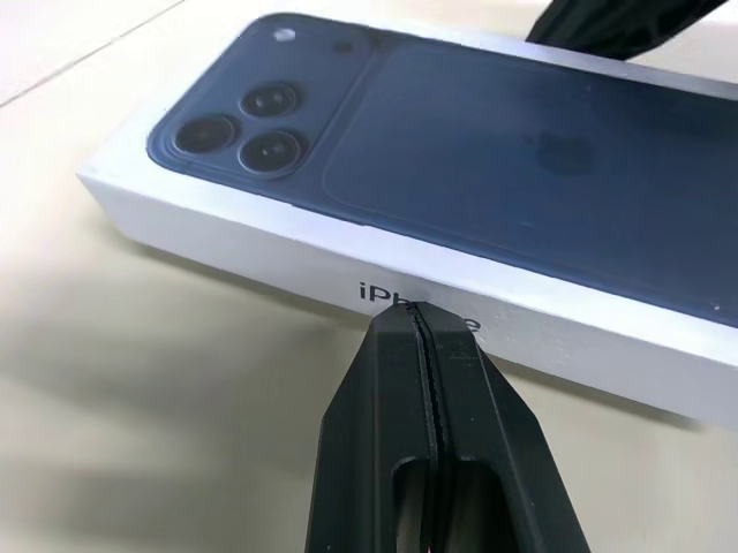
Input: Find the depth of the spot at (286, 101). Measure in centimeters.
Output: approx. 11.6 centimeters
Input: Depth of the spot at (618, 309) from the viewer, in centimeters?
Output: approx. 8.4 centimeters
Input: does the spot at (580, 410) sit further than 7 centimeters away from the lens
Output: yes
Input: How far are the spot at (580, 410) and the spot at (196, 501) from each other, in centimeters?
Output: approx. 9.6 centimeters
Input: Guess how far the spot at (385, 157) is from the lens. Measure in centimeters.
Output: approx. 10.5 centimeters
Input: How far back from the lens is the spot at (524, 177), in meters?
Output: approx. 0.102 meters
